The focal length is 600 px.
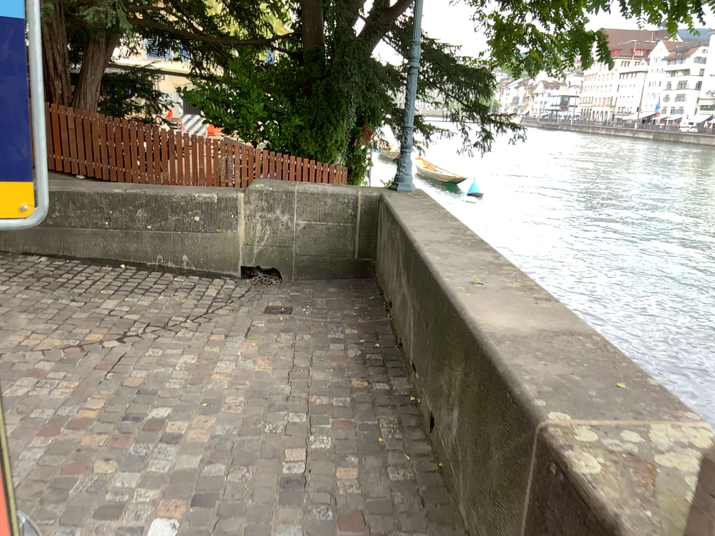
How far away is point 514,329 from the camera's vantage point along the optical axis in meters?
2.01

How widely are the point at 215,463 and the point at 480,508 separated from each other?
107cm

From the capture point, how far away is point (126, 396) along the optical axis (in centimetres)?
286

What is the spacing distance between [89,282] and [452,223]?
280 centimetres

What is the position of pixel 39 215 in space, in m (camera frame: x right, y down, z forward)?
(-0.80, -0.14, 1.53)

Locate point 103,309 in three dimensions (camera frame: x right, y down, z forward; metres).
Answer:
(-1.68, 0.28, 4.03)

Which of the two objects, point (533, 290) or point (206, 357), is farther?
point (206, 357)

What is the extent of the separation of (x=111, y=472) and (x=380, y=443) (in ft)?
3.56

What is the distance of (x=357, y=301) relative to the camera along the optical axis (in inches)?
186

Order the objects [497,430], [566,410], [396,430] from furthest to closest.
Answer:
[396,430] > [497,430] > [566,410]

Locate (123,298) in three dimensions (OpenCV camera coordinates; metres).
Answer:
(-1.66, 0.22, 4.31)

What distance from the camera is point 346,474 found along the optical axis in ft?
7.67

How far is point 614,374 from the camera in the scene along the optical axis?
170cm

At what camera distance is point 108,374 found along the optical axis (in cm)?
308

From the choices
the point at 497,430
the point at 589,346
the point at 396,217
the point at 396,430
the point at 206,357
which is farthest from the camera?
the point at 396,217

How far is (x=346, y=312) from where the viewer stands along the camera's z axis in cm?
442

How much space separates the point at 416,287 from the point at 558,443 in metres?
1.88

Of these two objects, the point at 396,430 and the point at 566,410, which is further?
the point at 396,430

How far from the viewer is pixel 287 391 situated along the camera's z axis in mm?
3035

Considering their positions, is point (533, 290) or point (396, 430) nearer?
point (533, 290)

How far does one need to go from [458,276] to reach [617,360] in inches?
36.0

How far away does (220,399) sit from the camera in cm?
289

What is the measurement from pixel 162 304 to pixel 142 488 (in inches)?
88.7
